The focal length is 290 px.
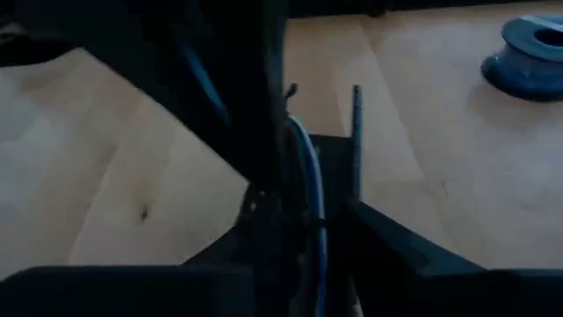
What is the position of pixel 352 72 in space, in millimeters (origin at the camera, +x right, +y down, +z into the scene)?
(60, -78, 256)

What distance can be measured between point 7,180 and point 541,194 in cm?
35.3

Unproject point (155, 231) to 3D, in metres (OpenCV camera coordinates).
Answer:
(-0.077, 0.042, 0.169)

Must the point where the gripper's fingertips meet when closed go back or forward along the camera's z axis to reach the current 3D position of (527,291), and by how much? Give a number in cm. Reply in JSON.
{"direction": "back", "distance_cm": 7.3}

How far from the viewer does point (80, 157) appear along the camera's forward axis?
20.9 cm

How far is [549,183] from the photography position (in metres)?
0.17

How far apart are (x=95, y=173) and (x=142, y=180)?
0.04 m

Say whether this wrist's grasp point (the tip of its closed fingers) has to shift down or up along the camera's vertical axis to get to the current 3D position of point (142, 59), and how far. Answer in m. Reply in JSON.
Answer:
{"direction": "up", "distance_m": 0.047}

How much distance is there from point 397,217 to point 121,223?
0.17 metres

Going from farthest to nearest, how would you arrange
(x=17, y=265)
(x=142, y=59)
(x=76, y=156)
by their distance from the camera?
(x=76, y=156) → (x=17, y=265) → (x=142, y=59)

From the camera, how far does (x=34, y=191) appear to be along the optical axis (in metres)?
0.19

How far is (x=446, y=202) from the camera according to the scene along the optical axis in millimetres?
172

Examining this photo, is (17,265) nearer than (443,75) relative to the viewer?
Yes

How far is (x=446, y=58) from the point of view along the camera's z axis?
261mm

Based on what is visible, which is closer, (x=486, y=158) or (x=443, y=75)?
(x=486, y=158)

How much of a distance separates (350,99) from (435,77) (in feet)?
0.26

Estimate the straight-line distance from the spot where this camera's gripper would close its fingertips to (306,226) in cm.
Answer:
0.8

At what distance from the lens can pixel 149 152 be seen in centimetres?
20.8

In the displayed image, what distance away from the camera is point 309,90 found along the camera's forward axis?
9.53 inches

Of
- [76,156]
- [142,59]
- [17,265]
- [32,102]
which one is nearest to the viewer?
[142,59]

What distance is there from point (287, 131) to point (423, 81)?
0.19m

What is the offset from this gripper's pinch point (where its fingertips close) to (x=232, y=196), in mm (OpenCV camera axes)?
(-44, 5, 72)

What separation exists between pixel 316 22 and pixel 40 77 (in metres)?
0.29

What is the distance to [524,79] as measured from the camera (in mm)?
213

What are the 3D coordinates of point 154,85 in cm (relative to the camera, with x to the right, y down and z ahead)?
(-3.8, -2.2, 8.3)

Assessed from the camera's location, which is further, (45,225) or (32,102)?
(32,102)

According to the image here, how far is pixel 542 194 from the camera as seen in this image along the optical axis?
0.561 ft
